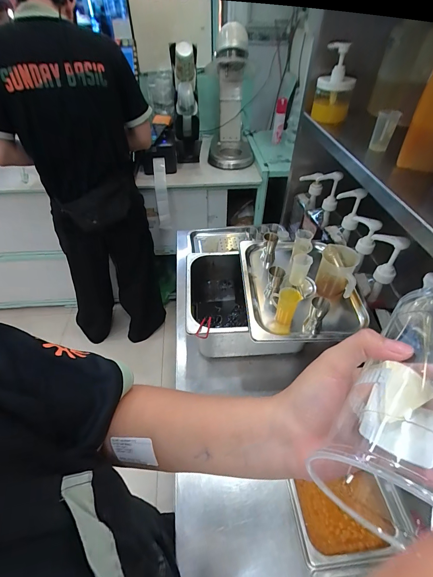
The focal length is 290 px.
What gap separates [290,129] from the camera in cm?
140.2

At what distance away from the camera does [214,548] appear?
47.0 cm

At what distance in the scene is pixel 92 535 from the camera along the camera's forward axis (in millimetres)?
188

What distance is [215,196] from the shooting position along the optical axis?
136.6cm

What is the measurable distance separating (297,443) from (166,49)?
158.0cm

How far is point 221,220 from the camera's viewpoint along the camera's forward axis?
1.49m

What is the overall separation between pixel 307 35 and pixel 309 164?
0.87 m

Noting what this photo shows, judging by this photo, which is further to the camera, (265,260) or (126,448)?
(265,260)

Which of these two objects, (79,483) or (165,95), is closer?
(79,483)

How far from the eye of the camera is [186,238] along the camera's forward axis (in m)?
1.03

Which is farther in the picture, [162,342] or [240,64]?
[162,342]

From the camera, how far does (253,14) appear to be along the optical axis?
1474 mm

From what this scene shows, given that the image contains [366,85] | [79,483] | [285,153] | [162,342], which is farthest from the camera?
[162,342]

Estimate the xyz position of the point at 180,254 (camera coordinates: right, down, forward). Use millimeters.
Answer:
(-131, -121, 1030)

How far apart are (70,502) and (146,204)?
4.607ft

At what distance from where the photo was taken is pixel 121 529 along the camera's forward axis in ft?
0.73

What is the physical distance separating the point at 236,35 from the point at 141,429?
1.25 metres

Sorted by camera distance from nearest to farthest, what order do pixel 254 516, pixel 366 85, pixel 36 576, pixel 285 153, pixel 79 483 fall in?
1. pixel 36 576
2. pixel 79 483
3. pixel 254 516
4. pixel 366 85
5. pixel 285 153

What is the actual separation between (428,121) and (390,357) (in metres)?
0.50

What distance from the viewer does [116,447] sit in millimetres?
286

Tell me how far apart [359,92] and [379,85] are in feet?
0.16

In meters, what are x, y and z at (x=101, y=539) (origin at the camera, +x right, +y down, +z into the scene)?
(-0.077, 0.169, 0.193)

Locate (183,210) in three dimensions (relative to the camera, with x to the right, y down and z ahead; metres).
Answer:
(-0.163, -0.384, 1.410)
